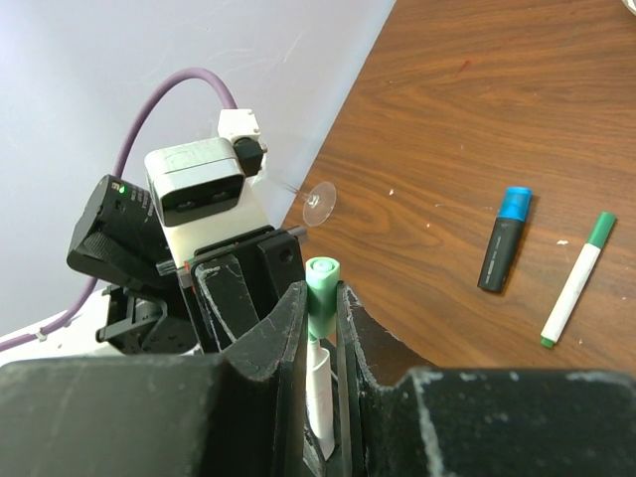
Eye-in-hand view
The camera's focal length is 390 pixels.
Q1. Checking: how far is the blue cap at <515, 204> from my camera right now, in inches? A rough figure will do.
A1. 15 in from the camera.

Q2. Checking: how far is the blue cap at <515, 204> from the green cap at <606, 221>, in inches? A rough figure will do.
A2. ~3 in

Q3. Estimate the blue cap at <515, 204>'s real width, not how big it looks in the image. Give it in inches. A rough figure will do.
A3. roughly 1 in

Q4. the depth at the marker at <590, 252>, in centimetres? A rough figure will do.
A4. Somewhere near 32 cm.

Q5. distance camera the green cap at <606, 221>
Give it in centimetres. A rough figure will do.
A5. Around 32 cm.

